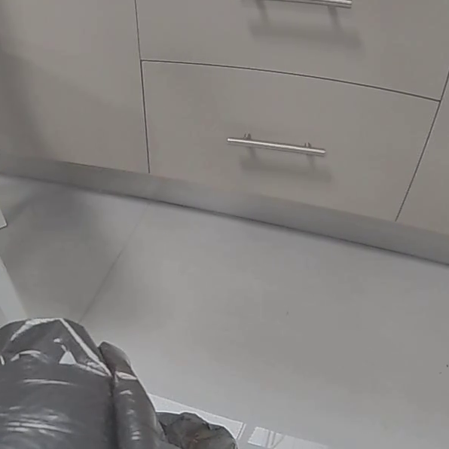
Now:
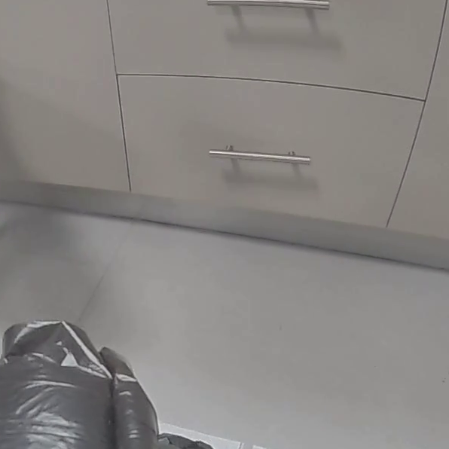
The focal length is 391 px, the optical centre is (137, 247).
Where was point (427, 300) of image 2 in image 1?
[431, 294]
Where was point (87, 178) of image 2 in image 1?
[108, 159]
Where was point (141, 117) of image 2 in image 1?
[163, 102]
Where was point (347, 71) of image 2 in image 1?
[366, 69]
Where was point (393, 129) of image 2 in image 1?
[408, 126]
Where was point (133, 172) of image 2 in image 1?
[153, 154]
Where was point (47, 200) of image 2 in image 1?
[67, 178]
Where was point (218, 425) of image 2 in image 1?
[221, 405]
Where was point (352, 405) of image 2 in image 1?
[351, 390]
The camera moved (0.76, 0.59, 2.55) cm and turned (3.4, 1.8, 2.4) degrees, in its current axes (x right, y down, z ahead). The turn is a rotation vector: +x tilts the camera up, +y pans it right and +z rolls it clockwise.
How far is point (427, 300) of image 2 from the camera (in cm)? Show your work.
In image 1: (431, 294)
Lens distortion: too large to triangulate
Depth by eye ~ 59.3 cm
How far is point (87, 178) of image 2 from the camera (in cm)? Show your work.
In image 1: (108, 159)
Lens distortion: small
With the camera's turn undone = (108, 159) rotated by (-3.4, -1.8, -2.4) degrees = (93, 184)
Disparity in x = 93 - 87 = 6 px, too small to triangulate
Depth by eye ~ 74.2 cm
